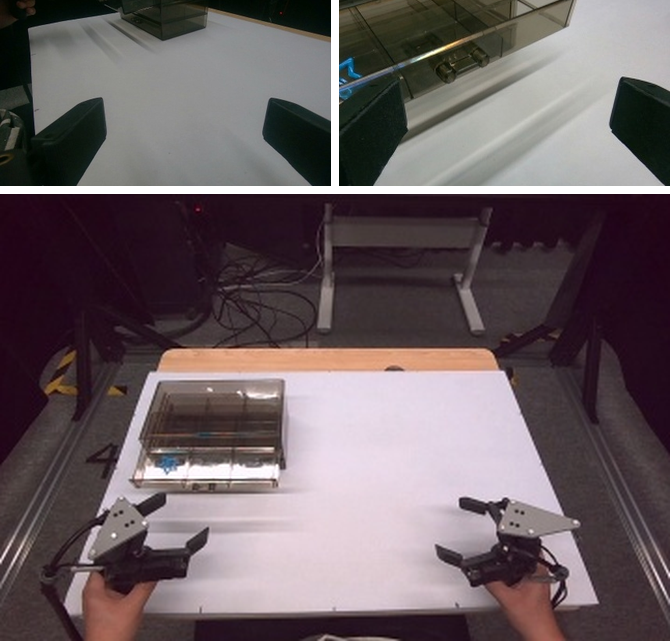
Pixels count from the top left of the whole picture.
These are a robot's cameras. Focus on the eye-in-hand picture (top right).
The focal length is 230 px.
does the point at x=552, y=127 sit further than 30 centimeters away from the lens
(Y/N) N
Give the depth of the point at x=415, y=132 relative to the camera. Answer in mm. It's roughly 204 millimeters from the lens.
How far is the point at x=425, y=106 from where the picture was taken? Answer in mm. About 226 millimeters.
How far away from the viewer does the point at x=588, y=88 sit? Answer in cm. I'd say 25.3 centimeters.
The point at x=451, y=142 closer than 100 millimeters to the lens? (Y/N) N
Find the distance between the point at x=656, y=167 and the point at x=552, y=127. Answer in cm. roughly 13.7 centimeters
